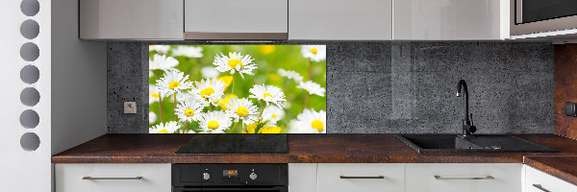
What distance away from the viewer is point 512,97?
9.15ft

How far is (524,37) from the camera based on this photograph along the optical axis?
2.28 meters

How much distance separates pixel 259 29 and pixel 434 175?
103 cm

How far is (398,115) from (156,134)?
1351 millimetres

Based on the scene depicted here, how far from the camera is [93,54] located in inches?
103

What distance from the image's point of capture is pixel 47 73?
2125mm

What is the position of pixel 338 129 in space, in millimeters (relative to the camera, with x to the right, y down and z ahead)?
(276, 185, 2805)

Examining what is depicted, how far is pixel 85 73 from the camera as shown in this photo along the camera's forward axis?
8.16ft

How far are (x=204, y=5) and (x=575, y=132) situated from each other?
77.9 inches

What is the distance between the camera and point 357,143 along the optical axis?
244 centimetres

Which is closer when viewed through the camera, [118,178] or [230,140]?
[118,178]

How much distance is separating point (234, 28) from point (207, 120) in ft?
2.16

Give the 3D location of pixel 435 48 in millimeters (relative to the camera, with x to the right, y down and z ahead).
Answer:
(811, -263, 2781)

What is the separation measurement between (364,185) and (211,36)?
3.26 feet

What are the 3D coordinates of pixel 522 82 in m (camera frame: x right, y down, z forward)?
(1.30, -0.08, 2.79)

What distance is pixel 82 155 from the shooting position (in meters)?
2.14

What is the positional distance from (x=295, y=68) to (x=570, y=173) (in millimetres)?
1465

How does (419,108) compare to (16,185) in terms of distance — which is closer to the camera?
(16,185)

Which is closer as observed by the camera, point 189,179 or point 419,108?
point 189,179

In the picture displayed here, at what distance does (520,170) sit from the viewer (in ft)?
6.89

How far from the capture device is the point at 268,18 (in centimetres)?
239
